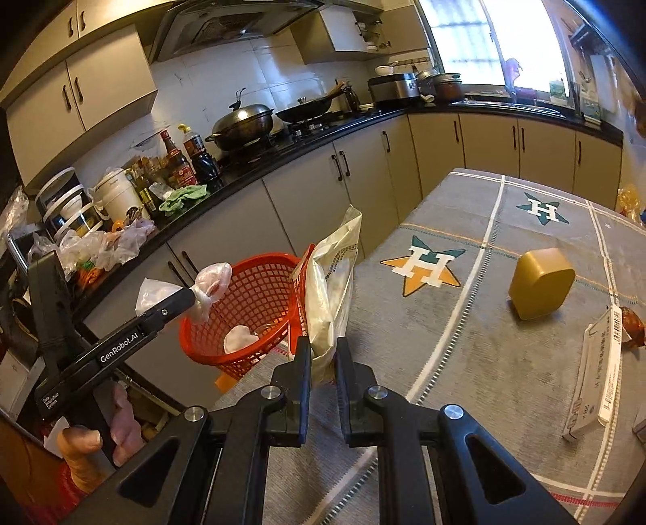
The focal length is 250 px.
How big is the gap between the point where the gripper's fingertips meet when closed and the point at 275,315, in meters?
0.344

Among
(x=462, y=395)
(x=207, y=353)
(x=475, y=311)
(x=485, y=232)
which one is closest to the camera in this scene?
(x=462, y=395)

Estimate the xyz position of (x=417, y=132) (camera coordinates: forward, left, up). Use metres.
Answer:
(1.306, -0.642, 0.946)

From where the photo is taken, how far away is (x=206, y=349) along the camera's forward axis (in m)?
0.339

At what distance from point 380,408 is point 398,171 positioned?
1539 mm

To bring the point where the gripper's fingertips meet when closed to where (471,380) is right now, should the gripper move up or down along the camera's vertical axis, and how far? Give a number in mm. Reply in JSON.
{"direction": "down", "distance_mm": 47}

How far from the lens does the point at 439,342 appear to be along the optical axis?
200 millimetres

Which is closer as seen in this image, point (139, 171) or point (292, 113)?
point (139, 171)

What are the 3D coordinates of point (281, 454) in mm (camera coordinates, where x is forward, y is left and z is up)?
(163, 30, -143)

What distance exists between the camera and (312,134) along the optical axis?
39.24 inches

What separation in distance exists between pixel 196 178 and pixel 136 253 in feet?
1.373

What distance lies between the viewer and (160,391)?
0.746 metres

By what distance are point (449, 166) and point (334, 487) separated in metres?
1.693

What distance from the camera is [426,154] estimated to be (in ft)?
4.512

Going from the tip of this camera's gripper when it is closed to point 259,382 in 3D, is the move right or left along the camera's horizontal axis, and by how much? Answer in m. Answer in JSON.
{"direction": "left", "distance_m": 0.059}

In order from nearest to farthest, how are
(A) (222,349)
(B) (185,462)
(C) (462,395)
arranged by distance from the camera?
1. (B) (185,462)
2. (C) (462,395)
3. (A) (222,349)

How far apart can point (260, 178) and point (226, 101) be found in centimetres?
72.8

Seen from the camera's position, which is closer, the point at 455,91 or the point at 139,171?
the point at 139,171

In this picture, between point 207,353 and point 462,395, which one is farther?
point 207,353

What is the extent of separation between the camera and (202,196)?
0.727 meters

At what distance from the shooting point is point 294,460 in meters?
0.157

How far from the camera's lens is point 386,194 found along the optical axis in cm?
133.5

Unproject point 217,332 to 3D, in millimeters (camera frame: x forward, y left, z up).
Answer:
(386, 170, -89)

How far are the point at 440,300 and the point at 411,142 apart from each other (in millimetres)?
1546

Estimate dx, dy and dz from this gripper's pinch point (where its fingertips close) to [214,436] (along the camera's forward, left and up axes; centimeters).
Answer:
(-7.0, 3.2, -1.1)

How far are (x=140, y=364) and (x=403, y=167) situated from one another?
1.699m

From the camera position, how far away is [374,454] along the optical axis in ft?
0.480
